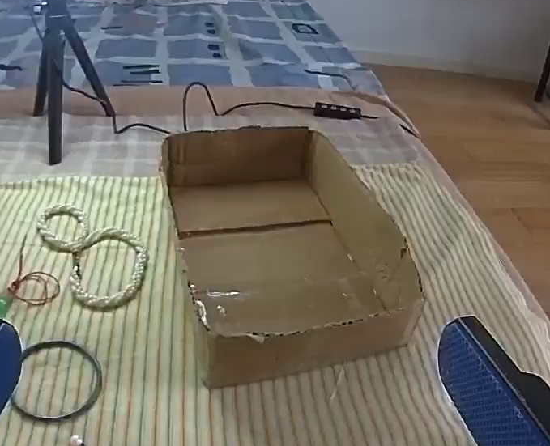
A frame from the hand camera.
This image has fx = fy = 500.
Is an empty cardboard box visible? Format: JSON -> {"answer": true}
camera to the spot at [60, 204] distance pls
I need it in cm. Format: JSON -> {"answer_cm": 47.5}
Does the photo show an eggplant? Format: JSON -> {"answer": false}
